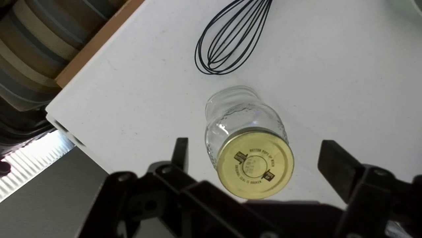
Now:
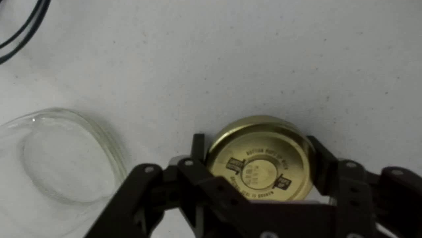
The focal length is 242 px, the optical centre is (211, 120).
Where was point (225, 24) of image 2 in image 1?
[316, 51]
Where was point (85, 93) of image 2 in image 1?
[251, 83]
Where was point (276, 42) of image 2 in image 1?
[337, 58]
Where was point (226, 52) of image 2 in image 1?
[315, 63]
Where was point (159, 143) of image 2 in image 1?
[281, 106]
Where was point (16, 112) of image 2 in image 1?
[217, 93]
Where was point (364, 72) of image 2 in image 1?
[375, 70]
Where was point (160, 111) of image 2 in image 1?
[284, 90]
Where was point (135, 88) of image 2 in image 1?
[274, 80]
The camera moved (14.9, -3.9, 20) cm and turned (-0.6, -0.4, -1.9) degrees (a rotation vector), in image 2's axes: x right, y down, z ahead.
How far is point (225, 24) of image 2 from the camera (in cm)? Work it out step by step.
Same point in image 1: (316, 51)
Lens distortion: small
With the camera's turn undone = (316, 51) rotated by (0.6, 0.4, 1.9) degrees = (321, 52)
Shift in x = 321 - 225 = 96 px
Pixels from centre = 321 - 211 = 110 px
Depth = (focal length * move right - pixels from centre * move ahead) / shift = (242 * 14.9 - 110 * 20) / 96 = (3605.8 - 2200) / 96 = 1405.8 / 96 = 14.6 cm
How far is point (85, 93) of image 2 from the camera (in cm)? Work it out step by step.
Same point in image 1: (251, 83)
Lens distortion: small
With the camera's turn undone = (251, 83) rotated by (0.6, 0.4, 1.9) degrees = (254, 82)
Shift in x = 254 - 85 = 169 px
Pixels from centre = 254 - 211 = 43 px
Depth = (focal length * move right - pixels from centre * move ahead) / shift = (242 * 14.9 - 43 * 20) / 169 = (3605.8 - 860) / 169 = 2745.8 / 169 = 16.2 cm
